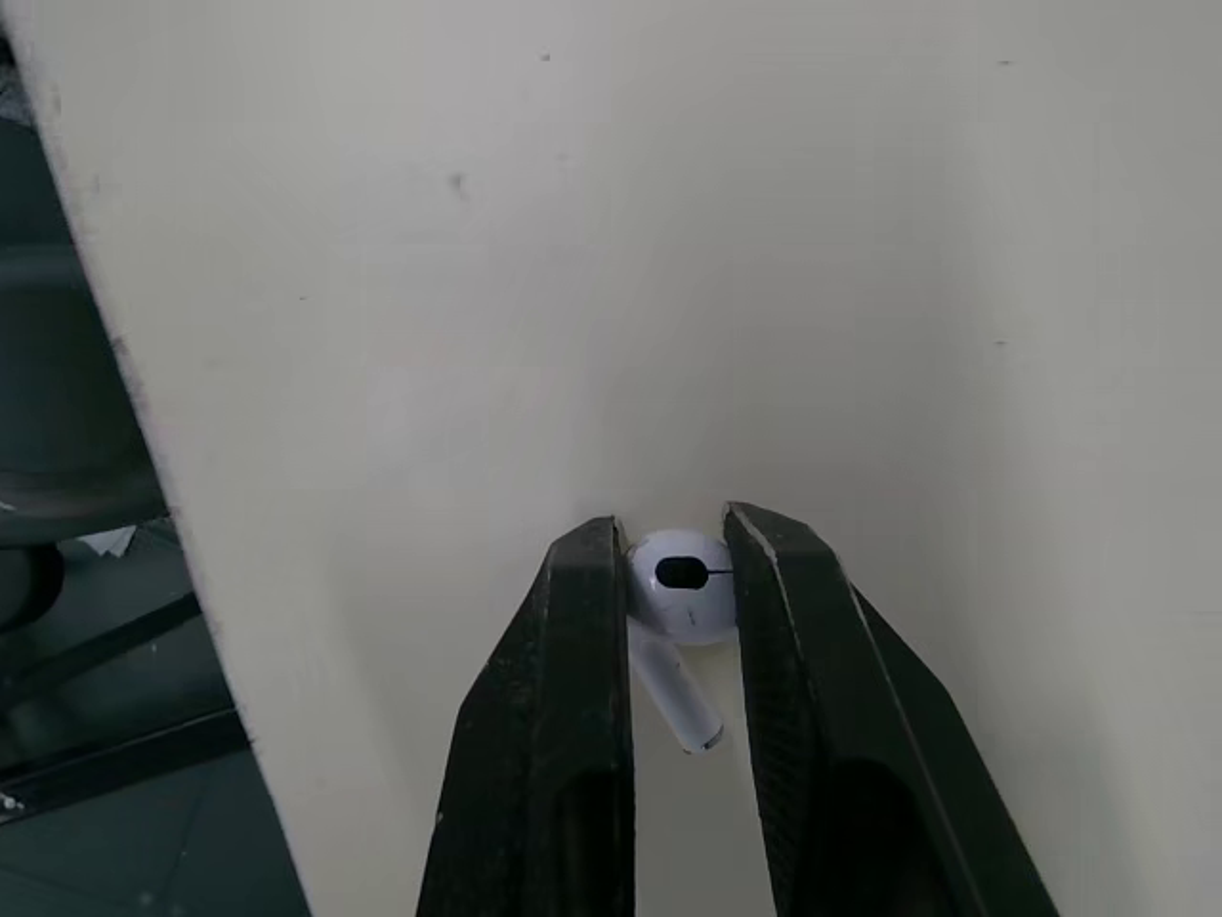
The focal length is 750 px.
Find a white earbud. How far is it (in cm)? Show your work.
Location: (680, 568)
Opposite edges: (682, 530), (682, 746)
Apparent size = 746 - 530 = 216 px
True size ~ 3.0 cm
Distance = focal length * true size / apparent size = 750 * 3.0 / 216 = 10.4 cm
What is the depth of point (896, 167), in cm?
9.6
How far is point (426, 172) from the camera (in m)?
0.098
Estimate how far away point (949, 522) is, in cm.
10.2
